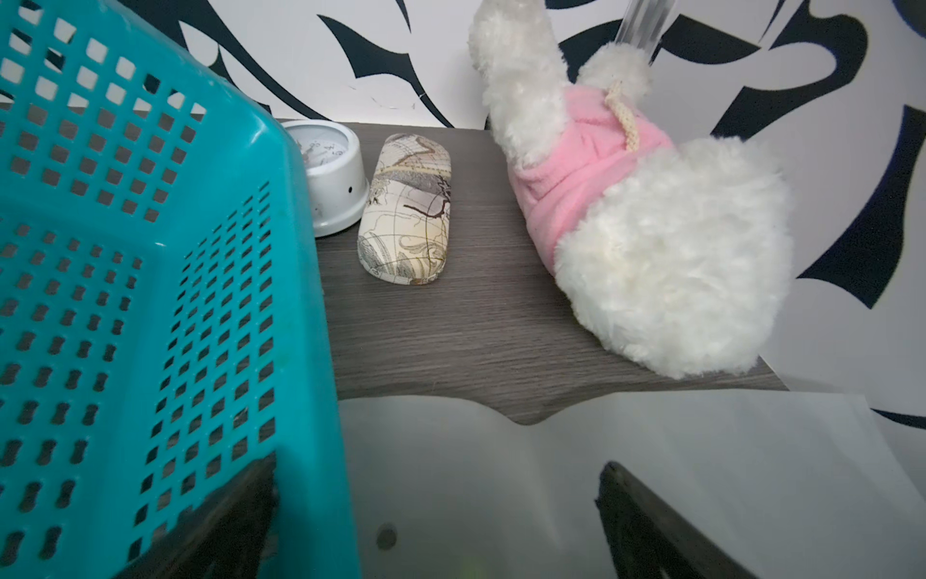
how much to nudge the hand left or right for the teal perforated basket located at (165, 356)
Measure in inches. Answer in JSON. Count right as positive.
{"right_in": -5.7}
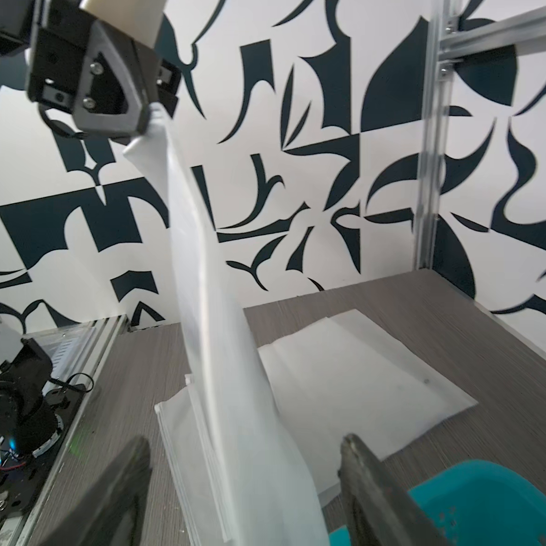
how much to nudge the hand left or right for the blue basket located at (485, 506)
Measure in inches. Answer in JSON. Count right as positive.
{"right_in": 7.3}
